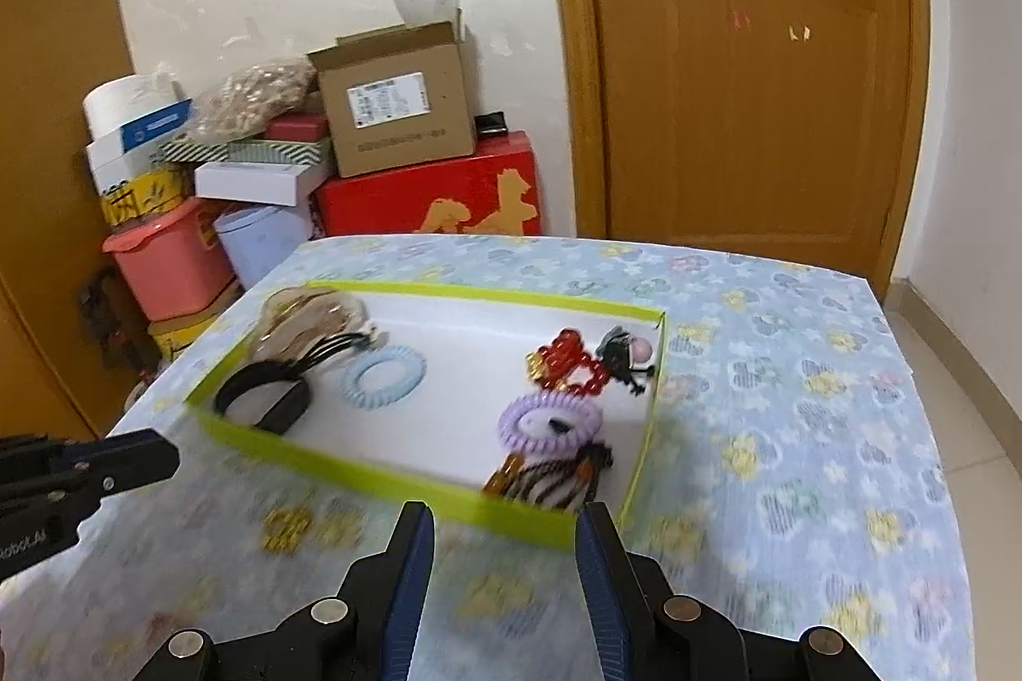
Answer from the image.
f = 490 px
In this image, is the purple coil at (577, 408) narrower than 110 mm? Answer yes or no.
yes

